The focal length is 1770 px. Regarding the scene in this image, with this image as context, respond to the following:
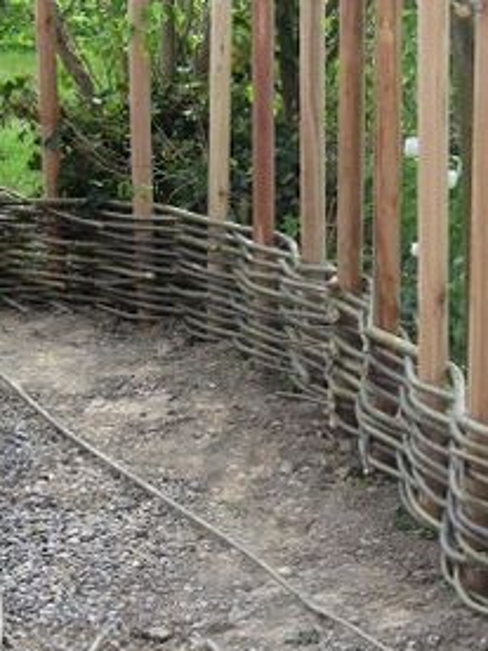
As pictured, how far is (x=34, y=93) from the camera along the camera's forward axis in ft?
18.7

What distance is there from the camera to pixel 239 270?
4603 mm

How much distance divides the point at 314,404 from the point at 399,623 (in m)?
1.15

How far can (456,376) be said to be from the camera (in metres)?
3.41

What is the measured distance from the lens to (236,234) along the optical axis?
184 inches

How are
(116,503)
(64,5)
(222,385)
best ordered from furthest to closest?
1. (64,5)
2. (222,385)
3. (116,503)

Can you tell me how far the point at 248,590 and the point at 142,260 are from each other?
71.6 inches

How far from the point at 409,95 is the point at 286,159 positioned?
389 mm

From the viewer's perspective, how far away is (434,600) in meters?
3.30

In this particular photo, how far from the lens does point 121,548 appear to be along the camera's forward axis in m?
3.59

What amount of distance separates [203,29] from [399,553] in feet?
7.79

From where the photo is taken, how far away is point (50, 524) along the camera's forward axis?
370cm

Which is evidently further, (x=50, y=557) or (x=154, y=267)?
(x=154, y=267)

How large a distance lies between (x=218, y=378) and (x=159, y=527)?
92 cm

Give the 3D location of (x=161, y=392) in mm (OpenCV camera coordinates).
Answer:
(-206, 169, 4471)

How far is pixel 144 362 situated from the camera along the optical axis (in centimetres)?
472

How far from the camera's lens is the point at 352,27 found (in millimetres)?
3762

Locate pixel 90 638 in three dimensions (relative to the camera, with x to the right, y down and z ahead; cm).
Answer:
(-28, 57, 323)

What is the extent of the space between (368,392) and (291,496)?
281mm

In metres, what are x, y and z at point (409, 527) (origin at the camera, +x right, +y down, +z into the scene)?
(0.34, 0.41, 3.62)

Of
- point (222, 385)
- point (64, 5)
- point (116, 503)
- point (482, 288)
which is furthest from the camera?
point (64, 5)

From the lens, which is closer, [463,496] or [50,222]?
[463,496]

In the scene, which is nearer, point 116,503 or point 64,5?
point 116,503
